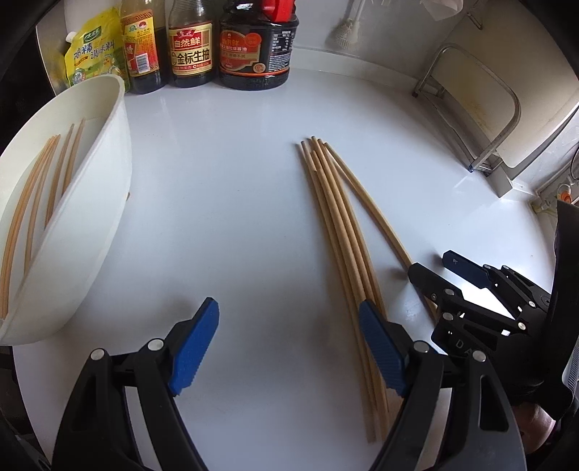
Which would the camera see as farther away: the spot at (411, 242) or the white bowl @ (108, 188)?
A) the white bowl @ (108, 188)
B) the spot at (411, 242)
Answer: B
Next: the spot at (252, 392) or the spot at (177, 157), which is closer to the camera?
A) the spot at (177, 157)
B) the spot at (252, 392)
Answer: B
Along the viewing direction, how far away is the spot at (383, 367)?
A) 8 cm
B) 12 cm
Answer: A
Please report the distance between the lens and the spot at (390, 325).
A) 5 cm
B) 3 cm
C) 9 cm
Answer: C
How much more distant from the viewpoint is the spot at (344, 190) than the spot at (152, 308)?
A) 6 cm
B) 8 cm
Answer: A
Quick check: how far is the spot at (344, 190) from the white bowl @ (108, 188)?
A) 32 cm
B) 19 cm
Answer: B
